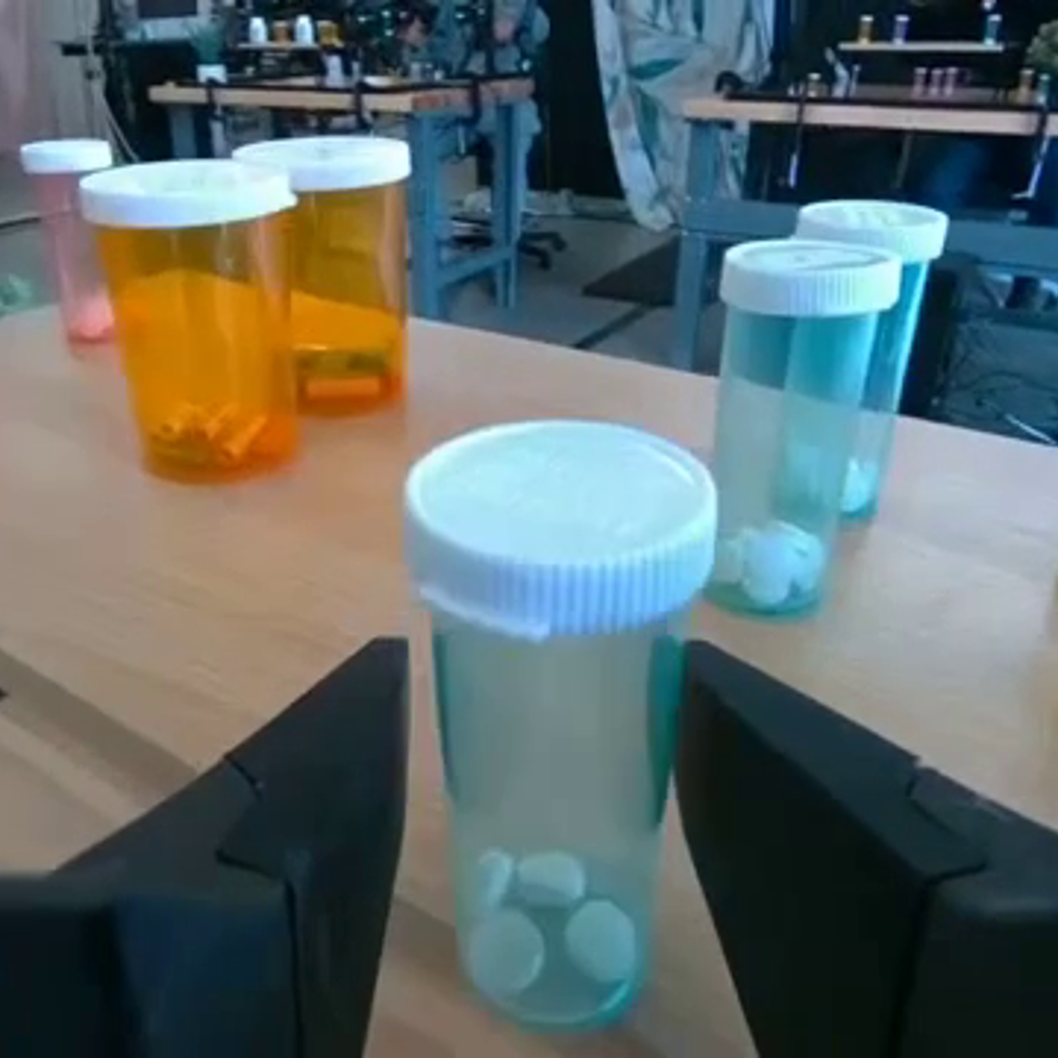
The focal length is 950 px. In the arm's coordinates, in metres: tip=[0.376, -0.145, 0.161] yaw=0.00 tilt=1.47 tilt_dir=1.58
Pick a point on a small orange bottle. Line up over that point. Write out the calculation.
Small orange bottle: at (183, 216)
Where the gripper would land: (545, 684)
Gap right in the picture ≈ -0.066 m
Gap up in the picture ≈ 0.117 m
Picture right, in the arm's axes = (cos(yaw), sin(yaw)) = (cos(0.00), sin(0.00)) = (1.000, 0.000)
Picture up, in the arm's axes = (-sin(yaw), cos(yaw)) = (0.000, 1.000)
Move = gap right × picture right + gap up × picture up = -0.066 × (1.000, 0.000) + 0.117 × (0.000, 1.000) = (-0.066, 0.117) m
New position = tip + move = (0.376, -0.145) + (-0.066, 0.117) = (0.310, -0.028) m
Distance to move = √((-0.066)² + 0.117²) = 0.134 m
Lined up to begin with (within 0.02 m)? 0.134 ≥ 0.02, so no
